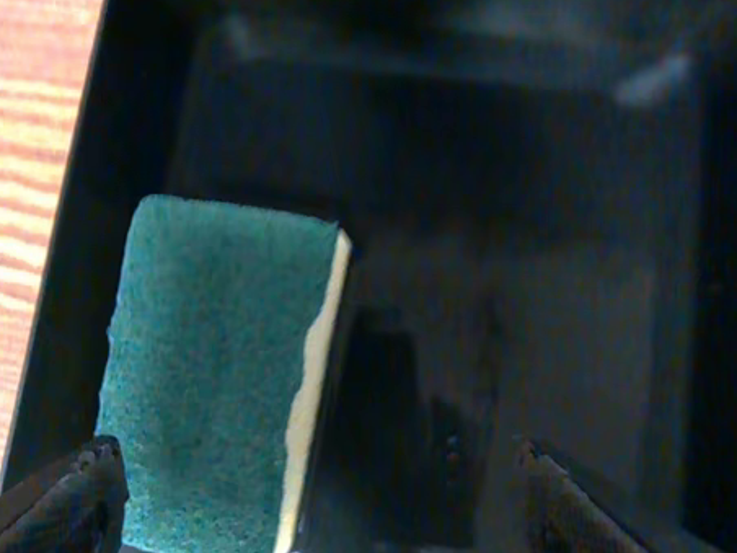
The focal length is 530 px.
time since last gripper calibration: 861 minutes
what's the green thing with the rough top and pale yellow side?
a scouring sponge
What's the camera depth reading for the green sponge @ (x=222, y=377)? Tell me briefly.
It's roughly 11.9 cm from the lens.
Estimate how far from the lens the surface at (x=79, y=364) is. Tell me briefly.
14.0 cm, roughly.
How far is the surface at (x=162, y=346) from where the picture was taken? Tell me briefly.
Roughly 12.0 cm.
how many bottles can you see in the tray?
there are no bottles in the tray.
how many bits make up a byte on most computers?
eight bits
Estimate the camera's range to the surface at (x=529, y=188). Tell me briefly.
The depth is 17.4 cm.
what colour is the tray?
the tray is black.
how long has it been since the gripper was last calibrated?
it's been 861 minutes since the last gripper calibration.
